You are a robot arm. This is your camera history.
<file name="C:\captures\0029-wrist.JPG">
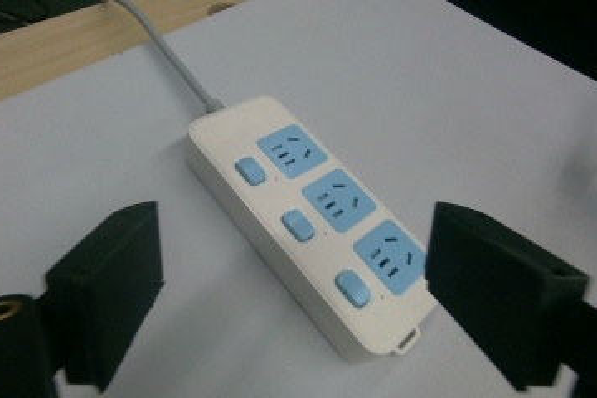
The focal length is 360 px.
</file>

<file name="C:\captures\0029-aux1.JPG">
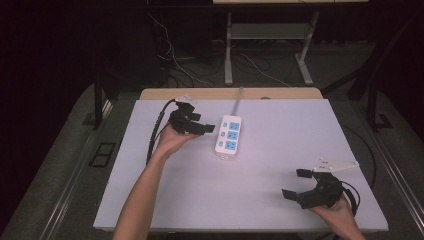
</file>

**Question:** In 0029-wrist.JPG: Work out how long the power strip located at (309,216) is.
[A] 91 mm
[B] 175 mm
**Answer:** [B]

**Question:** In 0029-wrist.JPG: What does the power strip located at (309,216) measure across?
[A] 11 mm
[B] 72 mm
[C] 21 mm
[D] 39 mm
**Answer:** [B]

